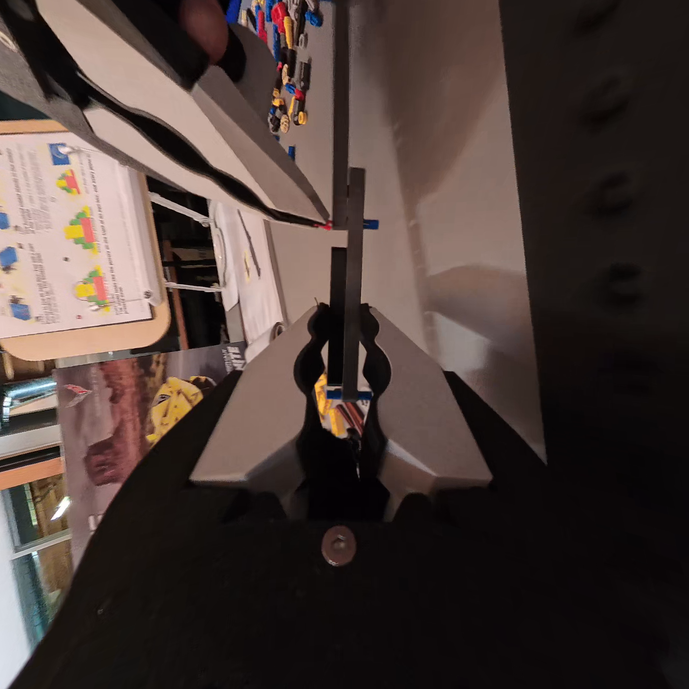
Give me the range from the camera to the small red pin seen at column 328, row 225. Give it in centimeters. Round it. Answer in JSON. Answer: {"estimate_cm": 14}
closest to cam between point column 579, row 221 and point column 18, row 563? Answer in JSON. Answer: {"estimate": "point column 579, row 221"}
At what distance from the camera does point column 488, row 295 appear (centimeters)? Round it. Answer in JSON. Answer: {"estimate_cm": 12}
